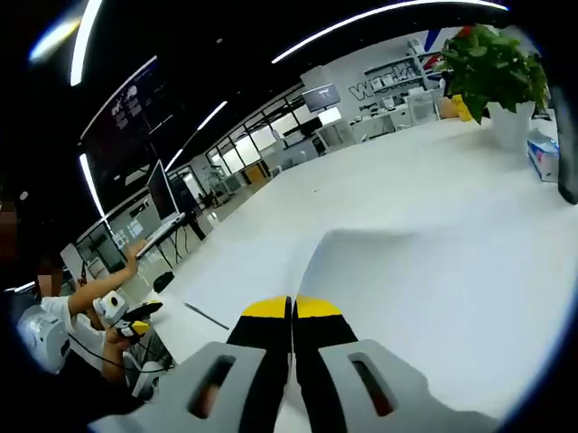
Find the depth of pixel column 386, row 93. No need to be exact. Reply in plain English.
Pixel column 386, row 93 lies at roughly 12 feet from the camera.
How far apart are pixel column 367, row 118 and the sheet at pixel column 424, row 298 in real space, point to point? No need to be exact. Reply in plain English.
From pixel column 367, row 118 to the sheet at pixel column 424, row 298 it is 9 feet.
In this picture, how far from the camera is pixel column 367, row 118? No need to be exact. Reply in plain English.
In camera coordinates, pixel column 367, row 118 has a depth of 8 feet.
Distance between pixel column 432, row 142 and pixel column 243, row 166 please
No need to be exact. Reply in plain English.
The Euclidean distance from pixel column 432, row 142 to pixel column 243, row 166 measures 18 feet.
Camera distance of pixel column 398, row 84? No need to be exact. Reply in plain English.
Pixel column 398, row 84 has a depth from the camera of 11 feet.
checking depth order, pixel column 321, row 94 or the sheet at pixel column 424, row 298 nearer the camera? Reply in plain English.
Pixel column 321, row 94 and the sheet at pixel column 424, row 298 differ in depth, and the closer of them is the sheet at pixel column 424, row 298.
